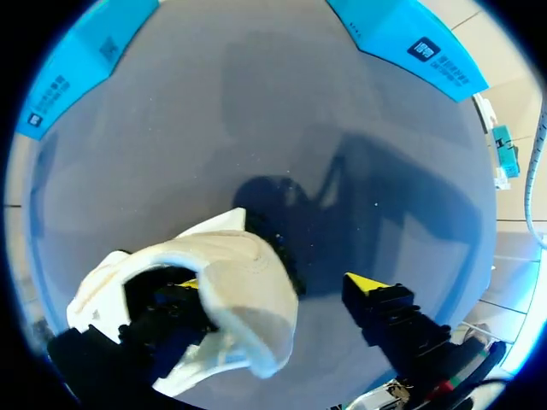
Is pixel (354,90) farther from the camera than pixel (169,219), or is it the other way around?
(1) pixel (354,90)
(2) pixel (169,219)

(1) pixel (354,90)

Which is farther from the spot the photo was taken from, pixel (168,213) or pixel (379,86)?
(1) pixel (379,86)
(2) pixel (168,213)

(1) pixel (379,86)

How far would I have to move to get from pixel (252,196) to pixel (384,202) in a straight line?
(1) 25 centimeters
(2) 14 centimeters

(2) 14 centimeters

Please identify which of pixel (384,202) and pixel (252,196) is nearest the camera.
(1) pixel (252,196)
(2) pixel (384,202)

(1) pixel (252,196)

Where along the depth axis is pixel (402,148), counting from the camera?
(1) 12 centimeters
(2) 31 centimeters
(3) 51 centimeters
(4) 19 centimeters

(4) 19 centimeters

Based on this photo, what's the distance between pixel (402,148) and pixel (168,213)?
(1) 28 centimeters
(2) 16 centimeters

(1) 28 centimeters

